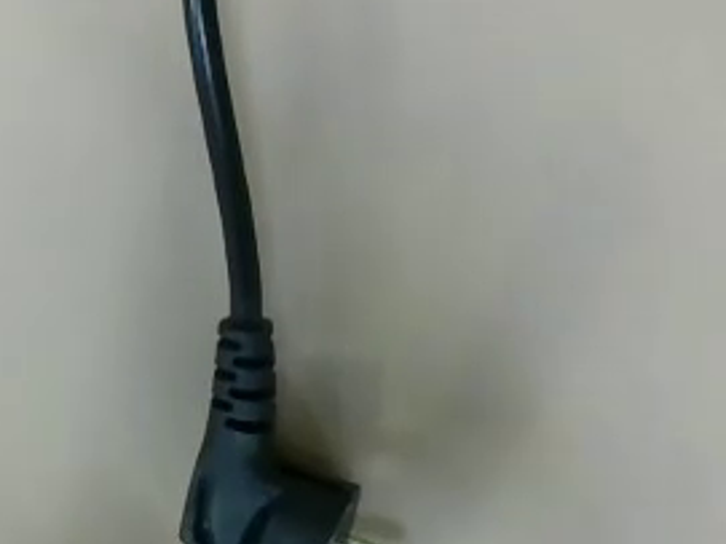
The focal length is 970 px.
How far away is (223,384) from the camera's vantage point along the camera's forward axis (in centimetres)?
19.7

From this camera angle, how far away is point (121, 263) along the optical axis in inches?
8.61

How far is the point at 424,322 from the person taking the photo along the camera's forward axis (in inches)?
8.81

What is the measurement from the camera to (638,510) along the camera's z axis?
23.1cm

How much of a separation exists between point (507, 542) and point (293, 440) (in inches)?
2.30

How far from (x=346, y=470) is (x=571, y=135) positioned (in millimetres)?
95

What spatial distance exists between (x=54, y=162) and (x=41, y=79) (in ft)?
0.07

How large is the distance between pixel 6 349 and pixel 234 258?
62 mm

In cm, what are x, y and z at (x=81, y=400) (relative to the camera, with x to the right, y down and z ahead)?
(-6.6, 3.0, 22.1)

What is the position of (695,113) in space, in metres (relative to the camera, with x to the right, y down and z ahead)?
(0.080, -0.039, 0.223)

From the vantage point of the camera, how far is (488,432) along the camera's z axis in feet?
0.74

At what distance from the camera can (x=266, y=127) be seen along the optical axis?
0.716ft

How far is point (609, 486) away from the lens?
0.754 ft

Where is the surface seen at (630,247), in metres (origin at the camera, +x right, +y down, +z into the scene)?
(0.063, -0.007, 0.225)

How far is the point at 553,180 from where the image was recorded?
8.77 inches

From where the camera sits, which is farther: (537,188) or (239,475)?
(537,188)

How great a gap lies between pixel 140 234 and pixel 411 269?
0.06 meters

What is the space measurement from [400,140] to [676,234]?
0.07 meters

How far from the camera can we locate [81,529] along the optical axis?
22.3 centimetres

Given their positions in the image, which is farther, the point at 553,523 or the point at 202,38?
the point at 553,523

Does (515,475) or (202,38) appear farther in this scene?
(515,475)
